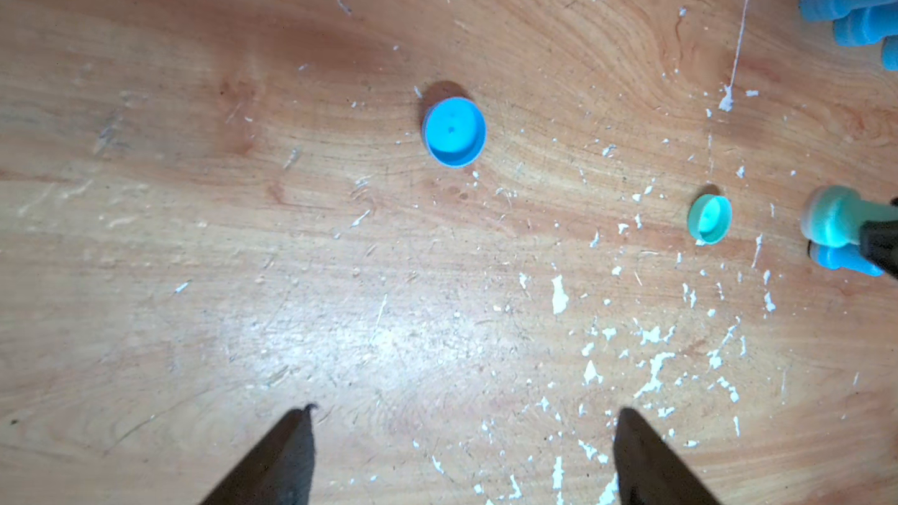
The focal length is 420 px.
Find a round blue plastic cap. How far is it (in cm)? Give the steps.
Pixel: (454, 123)
Endpoints: (440, 102), (470, 163)
Size in pixels = √((470 - 440)² + (163 - 102)²) = 68 px
Actual size ≈ 2.7 cm
Depth = focal length · actual size / size in pixels = 420 · 2.7 / 68 = 16.7 cm
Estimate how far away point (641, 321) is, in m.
0.243
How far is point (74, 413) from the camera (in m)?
0.145
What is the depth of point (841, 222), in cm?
18.7
